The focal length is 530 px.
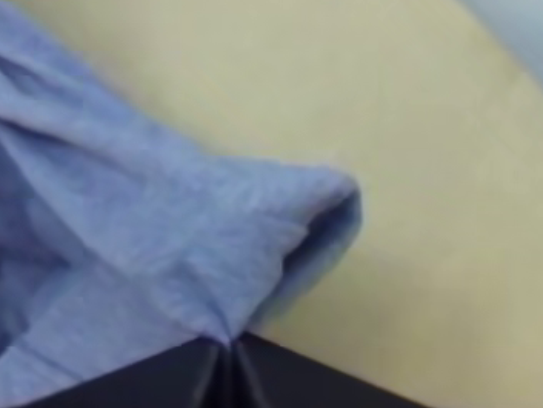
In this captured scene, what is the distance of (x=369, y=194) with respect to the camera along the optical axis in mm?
301

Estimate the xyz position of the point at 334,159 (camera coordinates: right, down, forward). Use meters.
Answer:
(0.037, -0.026, 0.305)

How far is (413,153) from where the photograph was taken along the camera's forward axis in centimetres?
31.4

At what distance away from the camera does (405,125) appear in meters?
0.320

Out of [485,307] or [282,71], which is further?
[282,71]

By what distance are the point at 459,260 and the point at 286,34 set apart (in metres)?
0.178

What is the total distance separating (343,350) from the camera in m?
0.269

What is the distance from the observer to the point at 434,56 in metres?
0.343

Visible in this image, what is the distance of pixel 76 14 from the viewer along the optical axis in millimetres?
318

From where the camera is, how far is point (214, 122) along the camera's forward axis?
0.994 ft

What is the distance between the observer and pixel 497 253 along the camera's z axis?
0.984 feet

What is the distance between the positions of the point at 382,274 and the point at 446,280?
0.040 meters

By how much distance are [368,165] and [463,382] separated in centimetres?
13.7

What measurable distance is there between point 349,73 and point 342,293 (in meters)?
0.140

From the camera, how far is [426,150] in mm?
316

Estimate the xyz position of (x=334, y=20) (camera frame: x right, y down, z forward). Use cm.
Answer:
(4.4, -12.4, 34.2)

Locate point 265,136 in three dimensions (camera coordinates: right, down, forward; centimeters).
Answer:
(-0.3, -3.9, 30.4)

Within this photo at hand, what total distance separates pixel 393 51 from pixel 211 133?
137 mm

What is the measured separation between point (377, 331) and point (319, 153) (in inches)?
4.19
